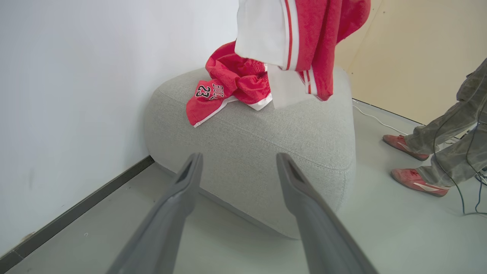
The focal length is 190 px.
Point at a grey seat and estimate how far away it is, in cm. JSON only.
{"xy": [266, 148], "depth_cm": 38.7}
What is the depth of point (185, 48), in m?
0.582
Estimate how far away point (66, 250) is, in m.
0.404
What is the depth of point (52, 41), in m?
0.290
